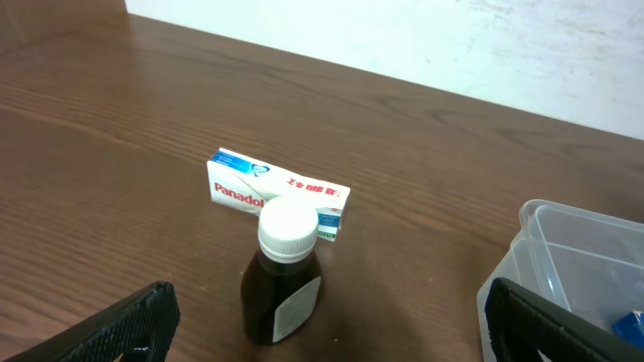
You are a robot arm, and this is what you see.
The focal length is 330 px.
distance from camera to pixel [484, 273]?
29.6 cm
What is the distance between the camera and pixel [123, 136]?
36.7 cm
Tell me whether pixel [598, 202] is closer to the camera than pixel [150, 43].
Yes
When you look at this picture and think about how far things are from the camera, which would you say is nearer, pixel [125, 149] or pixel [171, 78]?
Pixel [125, 149]
